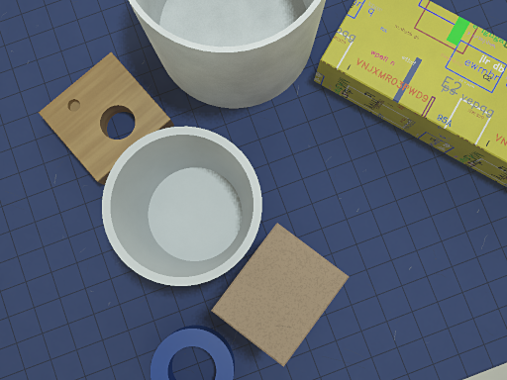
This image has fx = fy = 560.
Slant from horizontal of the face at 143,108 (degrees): 0°
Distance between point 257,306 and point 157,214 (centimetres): 14.0 centimetres
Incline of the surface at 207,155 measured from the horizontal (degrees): 83°
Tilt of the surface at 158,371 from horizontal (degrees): 0°
